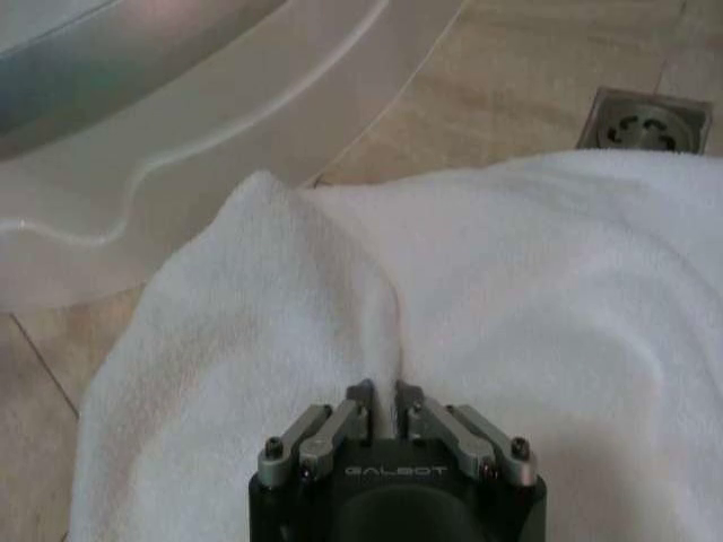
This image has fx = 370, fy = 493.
Depth to point (201,318), please. [centimeters] Roughly is fine. 24 cm
Can the camera see the towel right now? Answer yes or no. Yes
How far away from the viewer does point (665,272) sit in centimeters? Roughly is fine. 22 cm
